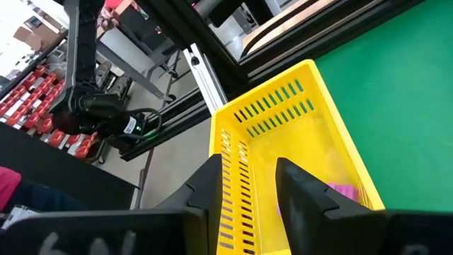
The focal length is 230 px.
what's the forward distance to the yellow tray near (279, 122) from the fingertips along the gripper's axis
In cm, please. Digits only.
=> 13.3
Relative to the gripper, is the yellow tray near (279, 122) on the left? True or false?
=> False.
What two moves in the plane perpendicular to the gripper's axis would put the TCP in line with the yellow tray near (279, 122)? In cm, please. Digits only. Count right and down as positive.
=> (4.2, 2.4)
